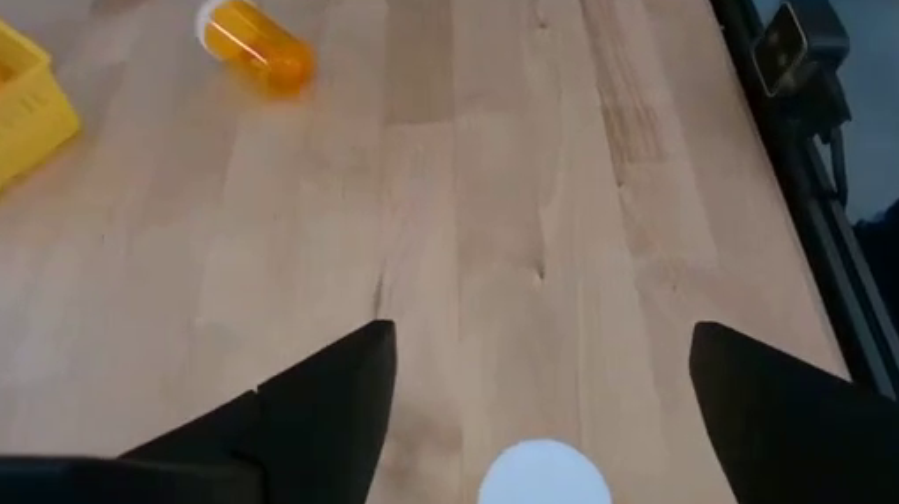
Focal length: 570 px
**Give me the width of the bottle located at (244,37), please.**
Around 1.7 inches.

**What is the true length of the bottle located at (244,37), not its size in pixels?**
Around 3.3 inches.

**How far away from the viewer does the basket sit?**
Around 12.7 inches.

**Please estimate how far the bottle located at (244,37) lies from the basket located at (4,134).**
Around 5.8 inches.

